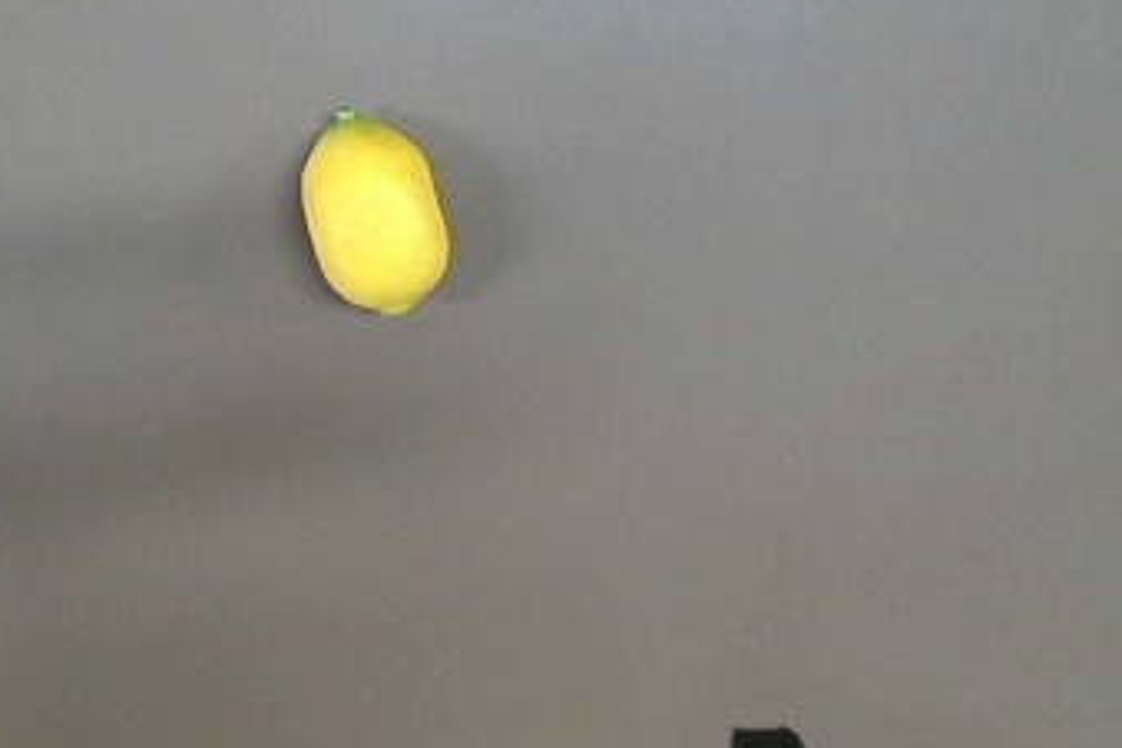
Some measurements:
1. What's the distance from my viewpoint to the lemon at (378,230)? [mm] Leave out the unit.
548
2. Does the width of the lemon at (378,230) exceed 130 millimeters?
Nope.
3. How long would the lemon at (378,230) be if I held it up to a ruler? [mm] Leave out the unit.
93
